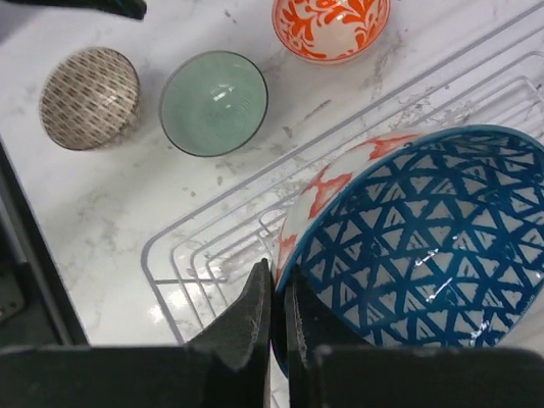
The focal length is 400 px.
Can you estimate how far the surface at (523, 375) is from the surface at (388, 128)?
roughly 40.6 centimetres
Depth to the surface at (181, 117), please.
roughly 42.9 centimetres
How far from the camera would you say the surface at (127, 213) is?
roughly 46.0 centimetres
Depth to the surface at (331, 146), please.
roughly 42.3 centimetres
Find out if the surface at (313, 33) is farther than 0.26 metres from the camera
yes
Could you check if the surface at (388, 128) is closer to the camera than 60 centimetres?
yes
